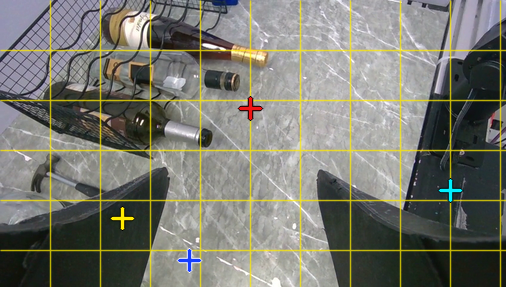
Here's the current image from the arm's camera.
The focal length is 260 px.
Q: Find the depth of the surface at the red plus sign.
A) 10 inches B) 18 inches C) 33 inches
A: B
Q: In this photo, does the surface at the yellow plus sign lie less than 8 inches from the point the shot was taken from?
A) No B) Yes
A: B
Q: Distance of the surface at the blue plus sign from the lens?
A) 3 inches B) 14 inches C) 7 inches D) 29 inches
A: B
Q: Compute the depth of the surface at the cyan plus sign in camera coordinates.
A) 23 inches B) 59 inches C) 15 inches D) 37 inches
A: C
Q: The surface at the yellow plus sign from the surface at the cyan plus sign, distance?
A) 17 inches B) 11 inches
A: A
